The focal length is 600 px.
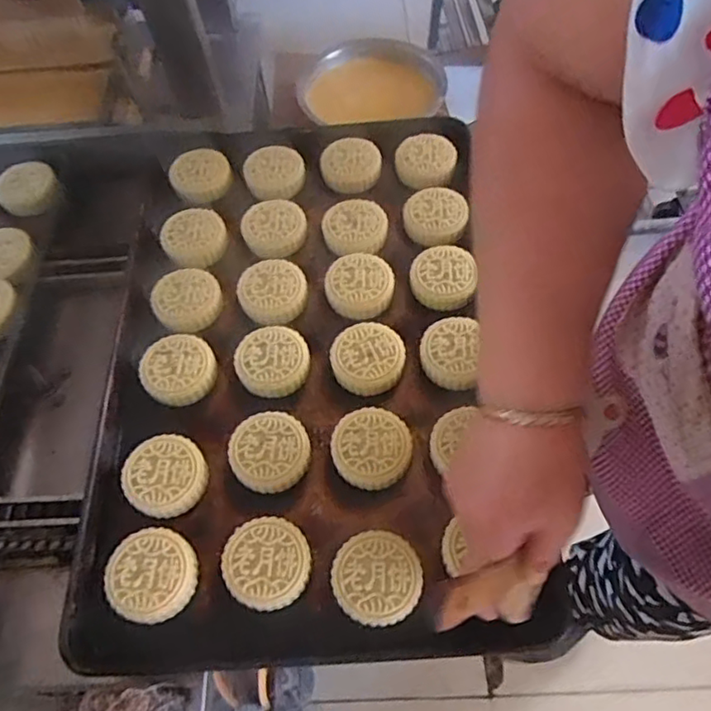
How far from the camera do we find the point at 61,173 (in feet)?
2.53

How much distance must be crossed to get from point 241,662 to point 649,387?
16.50 inches

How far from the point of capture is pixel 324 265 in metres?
0.67

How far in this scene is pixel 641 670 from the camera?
1.05 metres

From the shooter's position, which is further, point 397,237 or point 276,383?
point 397,237

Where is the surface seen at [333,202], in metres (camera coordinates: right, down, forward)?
(-0.026, -0.183, 0.715)

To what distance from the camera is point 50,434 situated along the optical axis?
1.994 ft

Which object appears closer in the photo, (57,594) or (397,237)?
(57,594)

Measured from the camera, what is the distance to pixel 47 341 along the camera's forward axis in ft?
2.15

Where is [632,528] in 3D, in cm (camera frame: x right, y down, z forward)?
(28.8, 18.0, 61.8)

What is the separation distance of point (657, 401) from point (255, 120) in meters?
0.62

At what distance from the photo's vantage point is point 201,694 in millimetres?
489

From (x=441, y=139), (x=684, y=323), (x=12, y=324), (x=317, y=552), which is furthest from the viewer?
(x=441, y=139)

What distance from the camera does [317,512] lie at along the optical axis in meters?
0.53

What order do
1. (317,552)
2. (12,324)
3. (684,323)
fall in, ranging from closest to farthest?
(684,323), (317,552), (12,324)

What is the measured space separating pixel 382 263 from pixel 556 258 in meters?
0.30

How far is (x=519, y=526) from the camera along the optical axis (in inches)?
14.00

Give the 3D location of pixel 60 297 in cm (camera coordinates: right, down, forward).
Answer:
(-33.7, -6.7, 68.2)

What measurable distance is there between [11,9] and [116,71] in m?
0.13

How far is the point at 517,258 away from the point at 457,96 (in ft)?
2.81

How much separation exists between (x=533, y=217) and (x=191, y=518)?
1.267ft

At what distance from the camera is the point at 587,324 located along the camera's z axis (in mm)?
370

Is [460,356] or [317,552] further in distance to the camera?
[460,356]
